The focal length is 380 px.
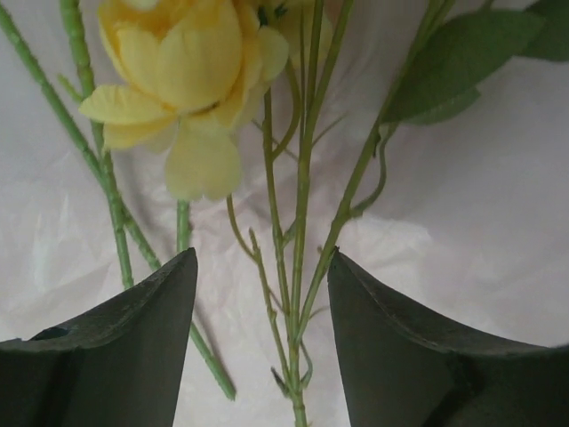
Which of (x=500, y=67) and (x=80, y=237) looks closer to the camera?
(x=500, y=67)

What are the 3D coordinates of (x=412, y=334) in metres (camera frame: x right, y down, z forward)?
(0.024, 0.023, 0.073)

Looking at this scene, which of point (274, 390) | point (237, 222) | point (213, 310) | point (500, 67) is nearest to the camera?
point (500, 67)

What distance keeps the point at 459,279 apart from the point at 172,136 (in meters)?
0.136

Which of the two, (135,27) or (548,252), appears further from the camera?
(548,252)

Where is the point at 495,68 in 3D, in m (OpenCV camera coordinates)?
(0.068, -0.047, 0.127)

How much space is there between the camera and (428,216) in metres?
0.162

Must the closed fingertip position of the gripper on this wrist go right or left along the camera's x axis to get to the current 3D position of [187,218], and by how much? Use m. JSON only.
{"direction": "left", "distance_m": 0.035}

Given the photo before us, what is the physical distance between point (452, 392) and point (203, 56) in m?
0.090

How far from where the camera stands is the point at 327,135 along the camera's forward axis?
0.151m

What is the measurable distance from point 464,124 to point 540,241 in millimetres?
61

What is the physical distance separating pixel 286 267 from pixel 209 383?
0.100 meters

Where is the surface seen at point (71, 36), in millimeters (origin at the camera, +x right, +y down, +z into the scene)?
(-73, -61, 127)

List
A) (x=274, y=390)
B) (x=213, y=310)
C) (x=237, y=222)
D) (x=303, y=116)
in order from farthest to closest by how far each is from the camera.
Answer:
1. (x=274, y=390)
2. (x=213, y=310)
3. (x=237, y=222)
4. (x=303, y=116)

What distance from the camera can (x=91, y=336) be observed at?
0.067m

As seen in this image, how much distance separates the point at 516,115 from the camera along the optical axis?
0.141m

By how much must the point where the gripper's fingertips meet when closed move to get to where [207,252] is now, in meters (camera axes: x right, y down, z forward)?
(-0.028, 0.001, 0.032)

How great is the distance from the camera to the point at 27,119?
0.158m

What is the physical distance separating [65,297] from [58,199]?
62 millimetres

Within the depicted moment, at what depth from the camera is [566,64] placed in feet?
0.434

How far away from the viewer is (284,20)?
12.7cm

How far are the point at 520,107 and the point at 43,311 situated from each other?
0.826ft

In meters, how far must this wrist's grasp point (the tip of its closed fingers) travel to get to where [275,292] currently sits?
0.046

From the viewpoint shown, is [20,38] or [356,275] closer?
[356,275]

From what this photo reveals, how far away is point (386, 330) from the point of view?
0.080 metres

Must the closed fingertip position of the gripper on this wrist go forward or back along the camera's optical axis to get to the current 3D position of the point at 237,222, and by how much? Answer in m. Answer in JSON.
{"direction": "forward", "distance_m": 0.024}

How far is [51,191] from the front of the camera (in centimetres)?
17.3
